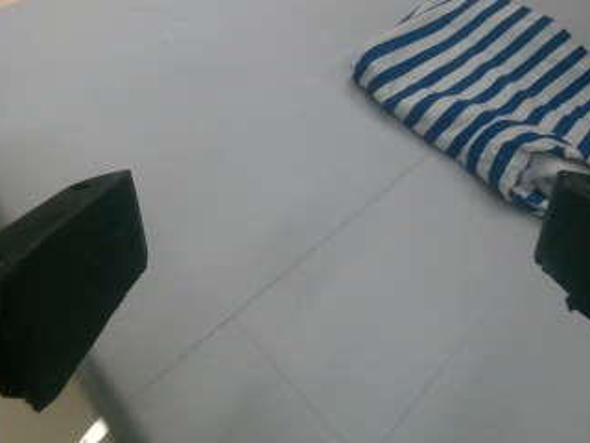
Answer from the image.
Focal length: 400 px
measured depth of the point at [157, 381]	19 centimeters.
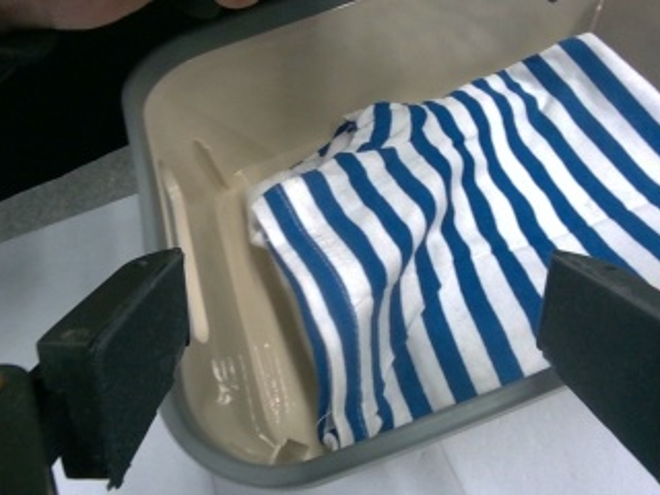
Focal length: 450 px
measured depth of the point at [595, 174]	21 centimeters.
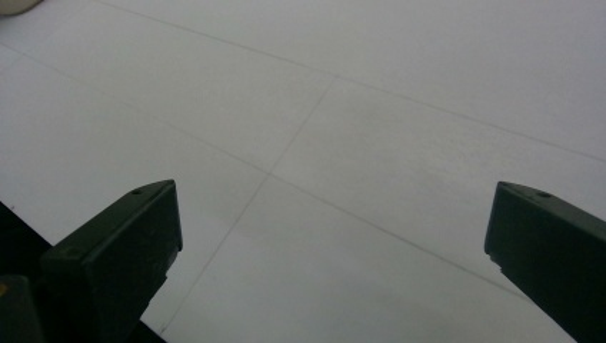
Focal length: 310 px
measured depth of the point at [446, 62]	23 centimeters.
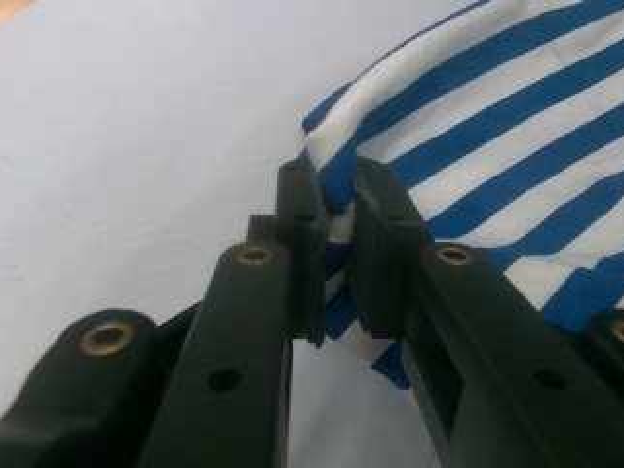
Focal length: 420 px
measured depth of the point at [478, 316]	6 centimeters.
